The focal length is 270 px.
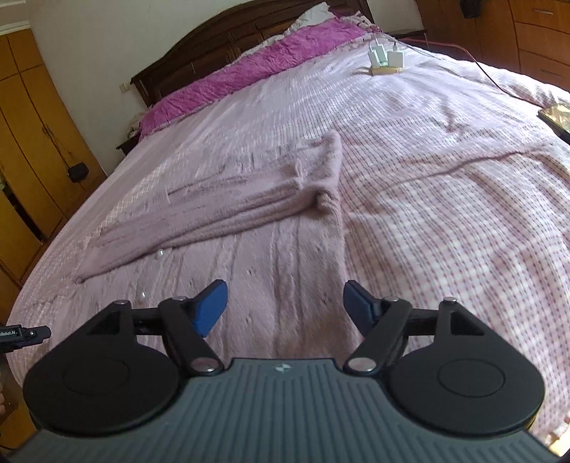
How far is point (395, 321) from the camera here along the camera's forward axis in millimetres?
76

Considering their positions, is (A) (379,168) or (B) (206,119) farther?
(B) (206,119)

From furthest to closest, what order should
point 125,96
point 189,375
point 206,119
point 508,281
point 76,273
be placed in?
1. point 125,96
2. point 206,119
3. point 76,273
4. point 508,281
5. point 189,375

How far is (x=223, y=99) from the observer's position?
137.9cm

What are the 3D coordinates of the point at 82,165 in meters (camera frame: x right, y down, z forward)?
(-2.053, -0.589, 2.062)

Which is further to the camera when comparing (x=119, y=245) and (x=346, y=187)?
(x=119, y=245)

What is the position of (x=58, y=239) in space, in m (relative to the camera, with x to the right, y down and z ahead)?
(-0.831, 0.059, 0.707)

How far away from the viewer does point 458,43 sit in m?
1.33

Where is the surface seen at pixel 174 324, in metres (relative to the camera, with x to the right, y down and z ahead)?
(-0.035, 0.032, 0.074)

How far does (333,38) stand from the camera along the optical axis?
56.23 inches

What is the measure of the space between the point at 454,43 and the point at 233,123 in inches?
75.57

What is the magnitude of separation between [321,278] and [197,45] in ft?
7.53

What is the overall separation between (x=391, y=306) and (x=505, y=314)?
4.75 inches

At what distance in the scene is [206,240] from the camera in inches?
12.50

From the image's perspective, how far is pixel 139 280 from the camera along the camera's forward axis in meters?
0.30

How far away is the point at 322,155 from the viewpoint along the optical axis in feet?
1.17

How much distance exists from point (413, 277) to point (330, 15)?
7.149 feet

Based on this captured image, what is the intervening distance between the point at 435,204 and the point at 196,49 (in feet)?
7.50

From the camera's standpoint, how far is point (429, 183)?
0.794 ft

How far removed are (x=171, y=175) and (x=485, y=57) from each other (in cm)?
194.9

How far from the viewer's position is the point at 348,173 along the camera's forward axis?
315 millimetres

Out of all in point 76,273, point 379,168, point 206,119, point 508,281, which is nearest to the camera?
point 508,281

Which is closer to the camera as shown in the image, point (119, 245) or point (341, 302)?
point (341, 302)
